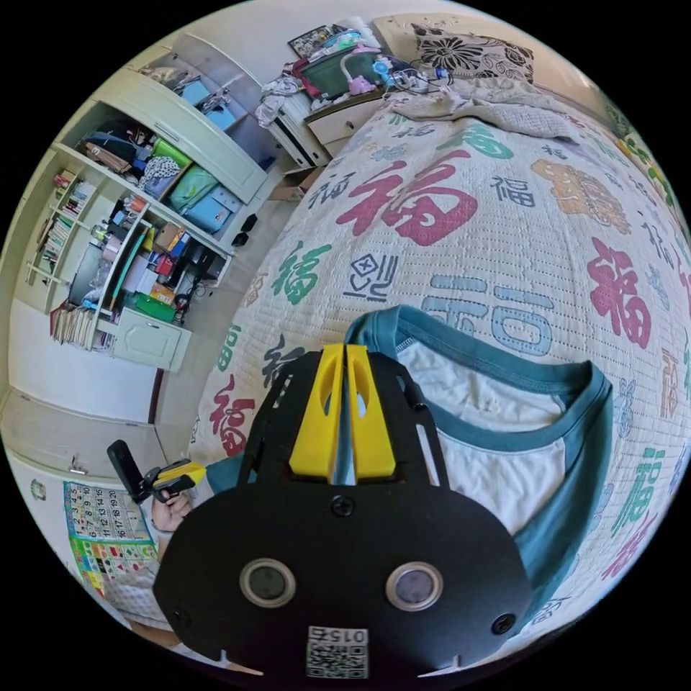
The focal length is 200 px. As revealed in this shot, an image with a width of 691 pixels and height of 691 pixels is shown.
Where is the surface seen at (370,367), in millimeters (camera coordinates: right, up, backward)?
(12, -8, -98)

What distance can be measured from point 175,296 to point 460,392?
2233 millimetres

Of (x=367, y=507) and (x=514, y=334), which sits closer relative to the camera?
(x=367, y=507)

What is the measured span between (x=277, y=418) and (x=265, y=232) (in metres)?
1.572

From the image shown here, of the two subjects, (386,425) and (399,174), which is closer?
(386,425)

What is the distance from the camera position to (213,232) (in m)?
1.375

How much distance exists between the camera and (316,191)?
0.344 m

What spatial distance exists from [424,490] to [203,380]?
1501mm

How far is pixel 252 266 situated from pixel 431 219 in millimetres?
1304

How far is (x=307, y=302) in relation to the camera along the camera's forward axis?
0.249 meters

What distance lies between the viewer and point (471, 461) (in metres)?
0.126

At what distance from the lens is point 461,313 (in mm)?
160

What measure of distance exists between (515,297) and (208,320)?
168.9cm

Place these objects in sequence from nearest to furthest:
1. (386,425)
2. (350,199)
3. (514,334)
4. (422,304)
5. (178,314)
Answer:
1. (386,425)
2. (514,334)
3. (422,304)
4. (350,199)
5. (178,314)

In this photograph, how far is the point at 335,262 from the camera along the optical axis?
0.245 metres

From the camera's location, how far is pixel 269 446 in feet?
0.211

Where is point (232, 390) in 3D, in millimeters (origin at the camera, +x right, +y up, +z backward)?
(-176, -61, -281)

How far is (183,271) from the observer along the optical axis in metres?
1.402

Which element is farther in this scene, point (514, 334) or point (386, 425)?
point (514, 334)

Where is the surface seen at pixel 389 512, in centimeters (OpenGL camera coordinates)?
(1.1, -4.2, -4.3)

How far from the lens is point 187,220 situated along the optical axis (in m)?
1.085

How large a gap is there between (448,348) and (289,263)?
0.847ft

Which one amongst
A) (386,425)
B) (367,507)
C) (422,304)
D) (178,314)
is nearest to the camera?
(367,507)
